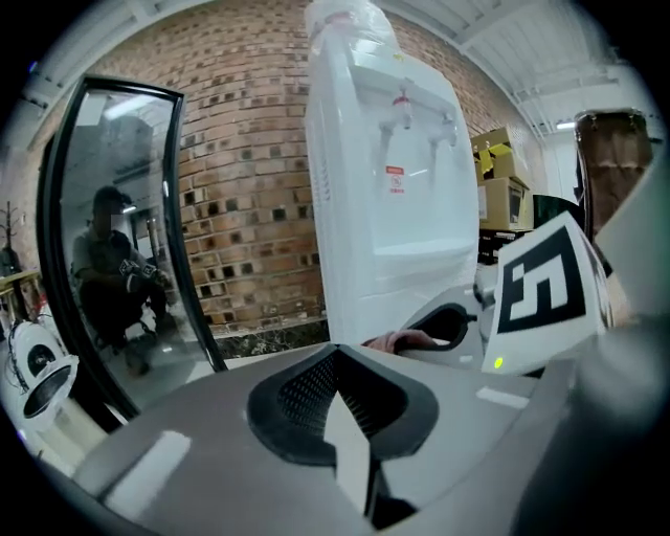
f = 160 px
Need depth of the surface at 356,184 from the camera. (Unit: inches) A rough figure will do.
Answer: 7 in or so.
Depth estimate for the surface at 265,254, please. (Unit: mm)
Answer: The surface at 265,254 sits about 555 mm away.
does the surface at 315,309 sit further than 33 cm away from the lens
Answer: Yes.
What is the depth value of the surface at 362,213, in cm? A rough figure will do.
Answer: Close to 19 cm.
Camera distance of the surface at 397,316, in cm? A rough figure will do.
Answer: The depth is 23 cm.
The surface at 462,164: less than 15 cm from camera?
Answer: No.
